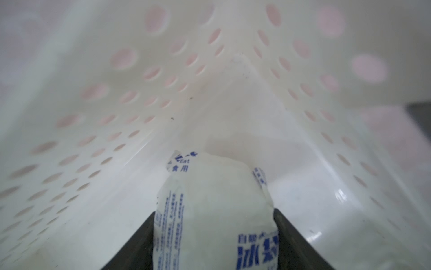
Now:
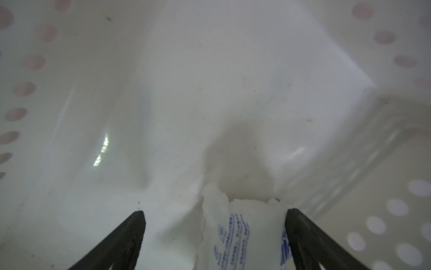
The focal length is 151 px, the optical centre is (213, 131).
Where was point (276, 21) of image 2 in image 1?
[305, 157]
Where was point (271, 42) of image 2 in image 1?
[298, 170]
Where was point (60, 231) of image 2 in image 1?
[73, 261]
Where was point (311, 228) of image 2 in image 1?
on the gripper
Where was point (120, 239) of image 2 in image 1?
on the gripper
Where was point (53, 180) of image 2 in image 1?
[83, 219]
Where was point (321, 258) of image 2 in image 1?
on the gripper
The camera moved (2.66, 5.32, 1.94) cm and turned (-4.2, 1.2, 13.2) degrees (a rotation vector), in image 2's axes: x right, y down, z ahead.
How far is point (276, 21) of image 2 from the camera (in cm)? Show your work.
Same point in image 1: (305, 157)
Lens distortion: small, but non-square pixels can throw off triangulation
Depth by eye ~ 8.7 cm
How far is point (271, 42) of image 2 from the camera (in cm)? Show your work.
Same point in image 1: (298, 170)
Lens distortion: small, but non-square pixels can throw off triangulation
Depth by eye ~ 9.0 cm
